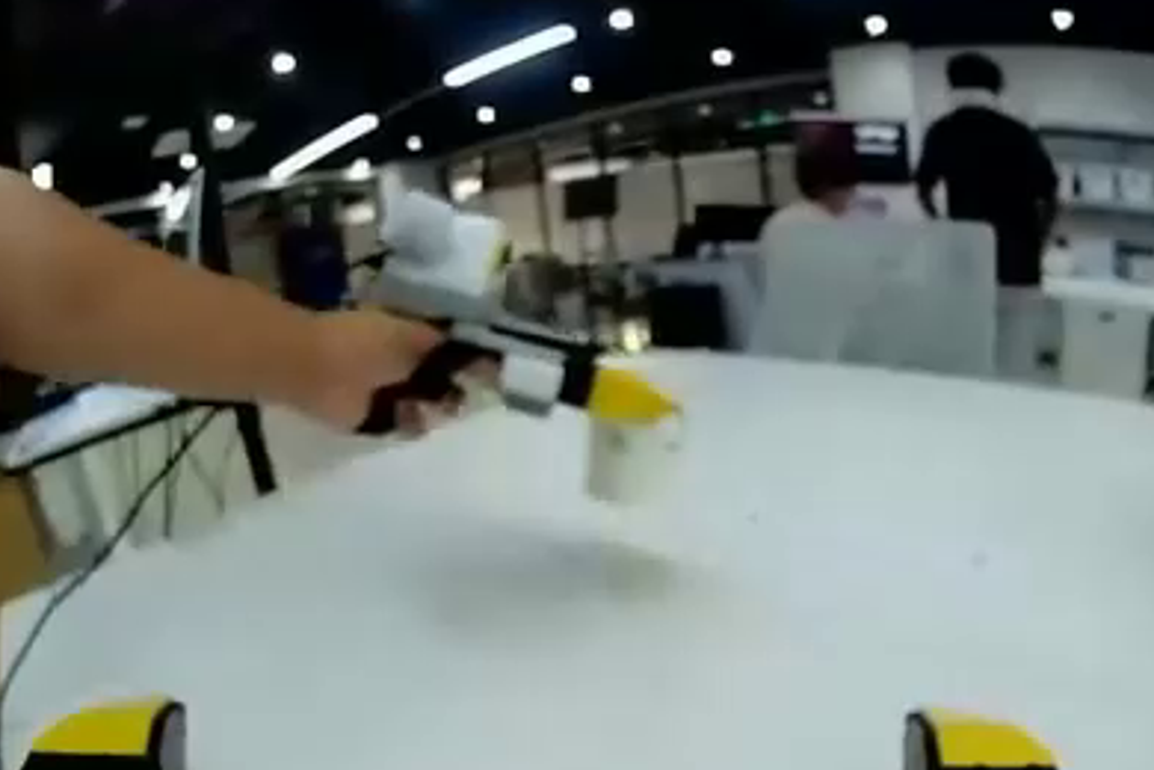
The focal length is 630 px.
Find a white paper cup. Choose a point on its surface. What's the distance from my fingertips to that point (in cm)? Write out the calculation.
Where the fingertips would meet: at (589, 696), depth ≈ 12.8 cm
White paper cup: at (634, 457), depth ≈ 36.9 cm
Ahead = object depth − fingertip depth = 36.9 − 12.8 = 24.1 cm
Right of the fingertips ≈ 4.7 cm
Down from the fingertips ≈ -4.5 cm
Straight-line distance = √(ahead² + right² + down²) = √(24.1² + 4.7² + (-4.5)²) = 25.0 cm
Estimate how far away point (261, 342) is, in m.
0.324
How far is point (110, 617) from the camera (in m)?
0.454
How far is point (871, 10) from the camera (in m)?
3.502
